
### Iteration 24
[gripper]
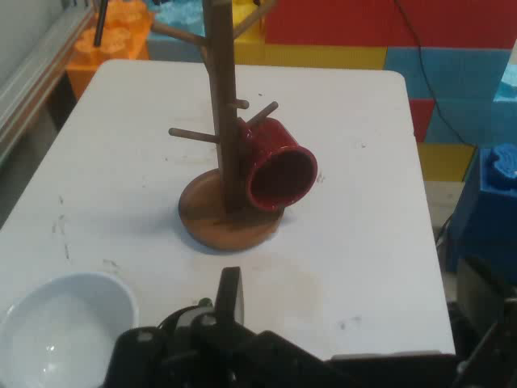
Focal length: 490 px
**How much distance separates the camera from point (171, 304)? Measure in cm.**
It's about 59.2 centimeters away.

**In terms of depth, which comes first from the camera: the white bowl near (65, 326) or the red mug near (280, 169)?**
That would be the white bowl.

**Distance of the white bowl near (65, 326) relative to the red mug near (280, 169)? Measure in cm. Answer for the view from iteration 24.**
Just about 32.5 centimeters.


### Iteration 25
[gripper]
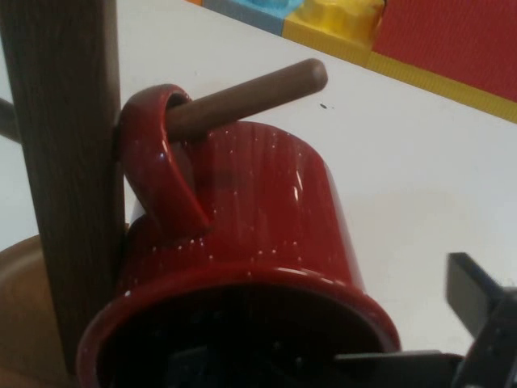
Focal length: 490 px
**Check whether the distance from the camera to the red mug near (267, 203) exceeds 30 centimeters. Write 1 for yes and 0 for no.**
0

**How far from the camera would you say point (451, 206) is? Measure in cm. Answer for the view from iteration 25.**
37.0 centimeters, roughly.

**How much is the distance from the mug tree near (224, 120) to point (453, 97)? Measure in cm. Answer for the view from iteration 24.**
My estimate is 96.5 centimeters.

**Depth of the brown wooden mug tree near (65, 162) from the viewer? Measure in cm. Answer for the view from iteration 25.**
13.4 centimeters or so.

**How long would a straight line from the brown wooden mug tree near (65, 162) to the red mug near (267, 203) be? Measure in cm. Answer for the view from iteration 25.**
6.1 centimeters or so.

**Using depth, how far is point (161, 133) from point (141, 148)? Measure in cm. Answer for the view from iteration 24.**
I'd say 4.7 centimeters.

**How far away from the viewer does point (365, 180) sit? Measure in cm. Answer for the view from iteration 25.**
Somewhere near 37.5 centimeters.

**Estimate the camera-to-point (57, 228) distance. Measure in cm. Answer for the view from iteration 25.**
Close to 15.0 centimeters.

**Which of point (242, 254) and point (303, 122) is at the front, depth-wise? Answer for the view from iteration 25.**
Point (242, 254) is nearer.

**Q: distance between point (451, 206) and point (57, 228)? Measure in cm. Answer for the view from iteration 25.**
approx 30.2 centimeters

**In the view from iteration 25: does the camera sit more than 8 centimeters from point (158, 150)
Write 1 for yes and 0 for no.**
1

